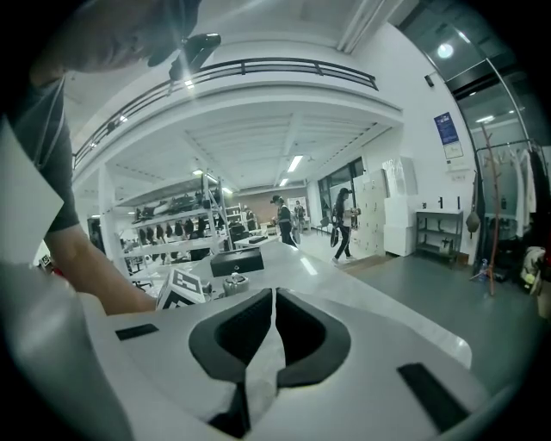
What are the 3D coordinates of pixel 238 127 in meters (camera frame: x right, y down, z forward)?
(-0.694, -1.836, 2.007)

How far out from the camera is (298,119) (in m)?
1.766

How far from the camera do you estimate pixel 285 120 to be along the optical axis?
6.519 feet

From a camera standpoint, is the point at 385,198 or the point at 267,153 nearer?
the point at 385,198

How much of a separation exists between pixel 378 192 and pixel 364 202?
479 mm

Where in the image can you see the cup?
(234, 284)

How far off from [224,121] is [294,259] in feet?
7.957

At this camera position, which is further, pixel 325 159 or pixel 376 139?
pixel 325 159

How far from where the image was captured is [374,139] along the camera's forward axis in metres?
2.275

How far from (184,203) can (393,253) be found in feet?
11.685

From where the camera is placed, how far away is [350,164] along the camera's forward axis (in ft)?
12.242

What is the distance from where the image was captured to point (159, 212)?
4.666 feet

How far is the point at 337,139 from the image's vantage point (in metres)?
2.794

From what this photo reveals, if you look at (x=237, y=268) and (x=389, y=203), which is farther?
(x=389, y=203)

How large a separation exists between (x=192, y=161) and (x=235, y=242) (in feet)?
7.874

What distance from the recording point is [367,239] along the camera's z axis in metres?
2.750

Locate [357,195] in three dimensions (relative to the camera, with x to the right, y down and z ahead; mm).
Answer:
(2014, -776, 2869)

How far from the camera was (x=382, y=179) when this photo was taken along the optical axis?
2.034 m
